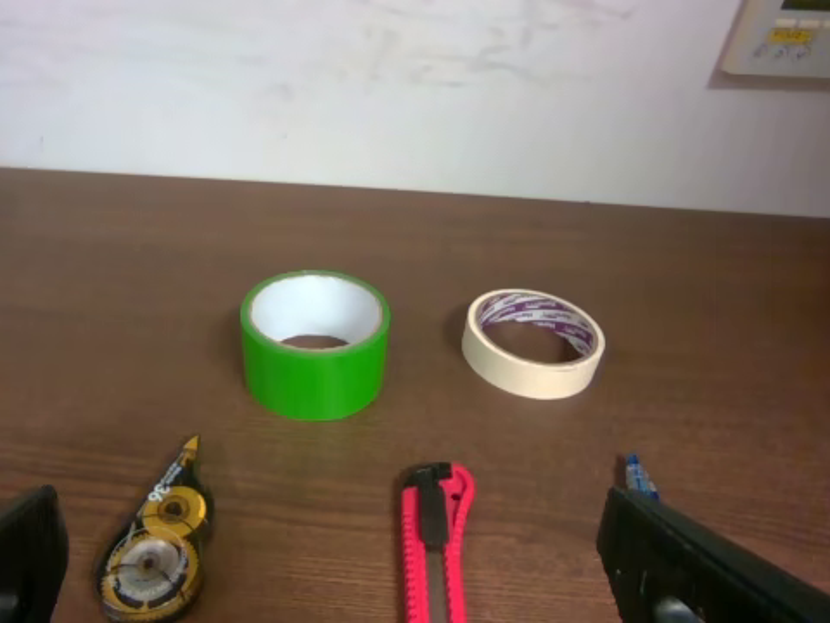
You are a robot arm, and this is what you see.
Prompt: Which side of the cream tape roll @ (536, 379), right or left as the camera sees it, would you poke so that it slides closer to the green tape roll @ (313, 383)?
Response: right

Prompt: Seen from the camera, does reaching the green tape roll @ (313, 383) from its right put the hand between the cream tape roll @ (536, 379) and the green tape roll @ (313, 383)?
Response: yes

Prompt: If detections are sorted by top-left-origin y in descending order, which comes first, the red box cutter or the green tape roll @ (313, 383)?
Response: the red box cutter

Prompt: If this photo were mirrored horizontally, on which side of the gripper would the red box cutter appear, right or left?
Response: left

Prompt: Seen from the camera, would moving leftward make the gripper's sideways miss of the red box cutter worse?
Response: yes

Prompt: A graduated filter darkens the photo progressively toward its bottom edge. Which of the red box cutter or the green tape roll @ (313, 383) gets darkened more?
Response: the red box cutter

